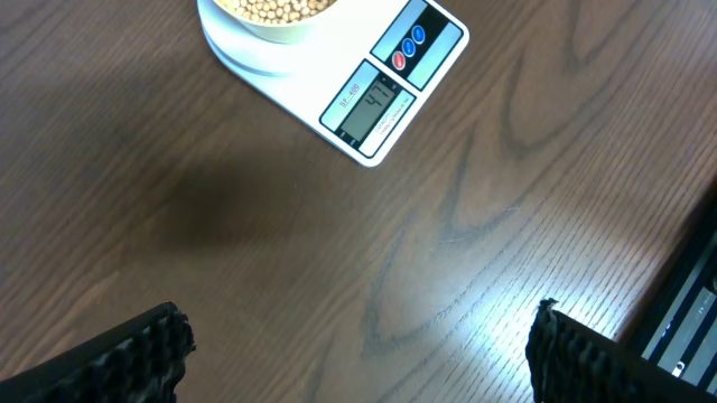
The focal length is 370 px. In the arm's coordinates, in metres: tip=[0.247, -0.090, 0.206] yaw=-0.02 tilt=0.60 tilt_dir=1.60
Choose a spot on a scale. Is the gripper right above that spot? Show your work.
Scale: pixel (352, 80)
Spot straight below the gripper: (368, 277)
Offset right in the image ≈ -0.014 m
Offset up in the image ≈ 0.164 m
Image right, in the arm's axes = (cos(yaw), sin(yaw)) = (cos(-0.02), sin(-0.02)) = (1.000, -0.020)
Image up, in the arm's axes = (-sin(yaw), cos(yaw)) = (0.020, 1.000)
Move = offset right × image right + offset up × image up = -0.014 × (1.000, -0.020) + 0.164 × (0.020, 1.000) = (-0.011, 0.164) m
New position = tip + move = (0.247, -0.090) + (-0.011, 0.164) = (0.236, 0.074) m
Length of the move = √((-0.011)² + 0.164²) = 0.164 m
Lined up (within 0.02 m)? 0.164 ≥ 0.02, so no
